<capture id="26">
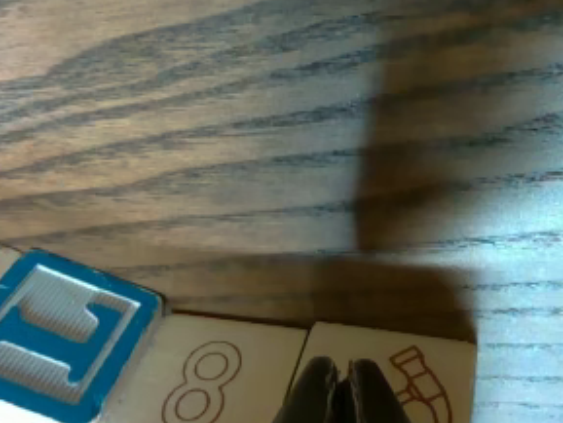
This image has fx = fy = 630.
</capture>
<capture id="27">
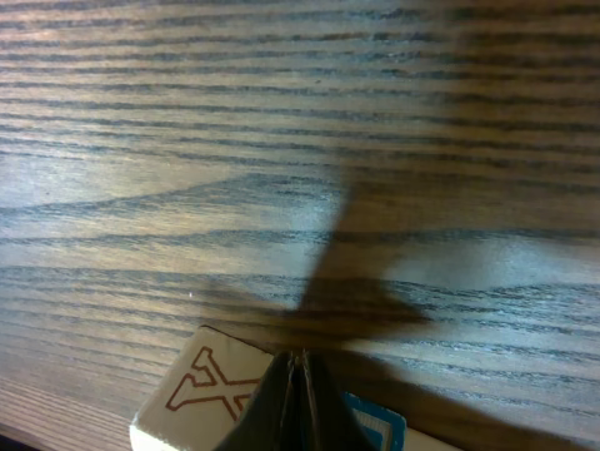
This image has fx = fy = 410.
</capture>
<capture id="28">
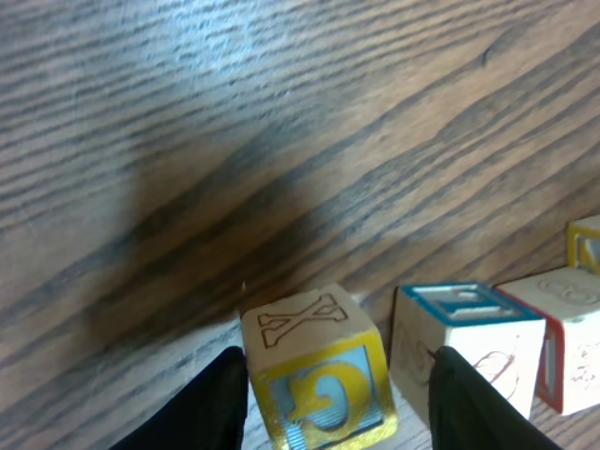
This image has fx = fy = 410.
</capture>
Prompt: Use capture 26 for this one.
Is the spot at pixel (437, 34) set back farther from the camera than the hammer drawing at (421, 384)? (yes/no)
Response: No

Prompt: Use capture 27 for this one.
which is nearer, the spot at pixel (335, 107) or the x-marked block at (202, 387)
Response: The spot at pixel (335, 107)

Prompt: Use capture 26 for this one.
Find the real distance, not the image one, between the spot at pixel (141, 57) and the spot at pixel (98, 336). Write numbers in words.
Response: Two inches

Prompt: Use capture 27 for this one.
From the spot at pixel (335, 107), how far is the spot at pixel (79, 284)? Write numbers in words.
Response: Four inches

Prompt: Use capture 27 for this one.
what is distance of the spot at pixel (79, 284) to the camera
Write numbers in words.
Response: Five inches

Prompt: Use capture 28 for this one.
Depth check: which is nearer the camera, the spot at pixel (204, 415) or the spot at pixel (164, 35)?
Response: The spot at pixel (204, 415)

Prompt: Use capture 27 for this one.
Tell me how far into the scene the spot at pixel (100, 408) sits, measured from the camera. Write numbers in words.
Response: Seven inches

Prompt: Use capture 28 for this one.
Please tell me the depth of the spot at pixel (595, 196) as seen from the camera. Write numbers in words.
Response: Five inches

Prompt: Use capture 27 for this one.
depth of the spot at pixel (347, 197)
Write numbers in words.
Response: Three inches

